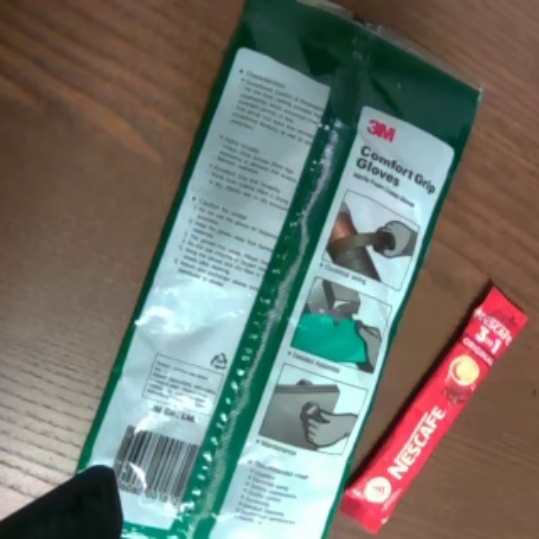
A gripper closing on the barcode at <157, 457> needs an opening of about 4 cm.
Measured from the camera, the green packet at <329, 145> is 28 cm away.
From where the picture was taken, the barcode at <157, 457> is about 27 cm away.
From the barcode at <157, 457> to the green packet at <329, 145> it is 18 cm.
